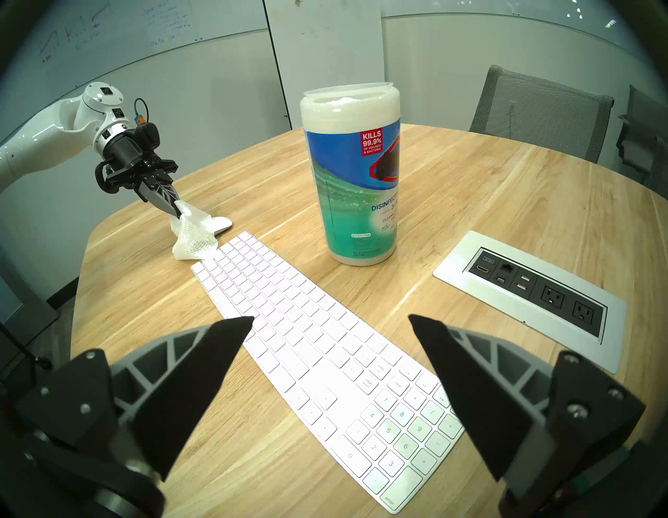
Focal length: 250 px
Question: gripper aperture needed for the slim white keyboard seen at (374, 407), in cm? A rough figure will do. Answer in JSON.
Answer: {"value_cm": 11}

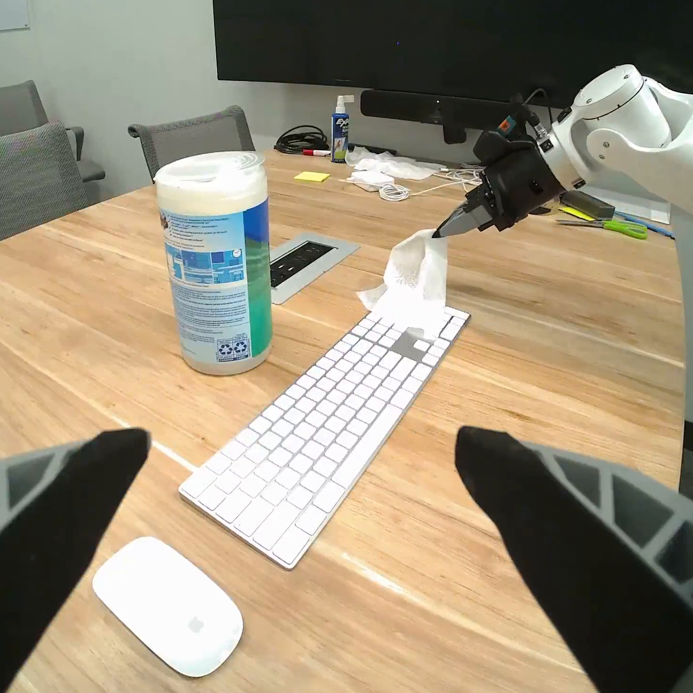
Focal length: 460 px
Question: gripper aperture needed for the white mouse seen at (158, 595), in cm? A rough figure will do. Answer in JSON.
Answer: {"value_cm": 6}

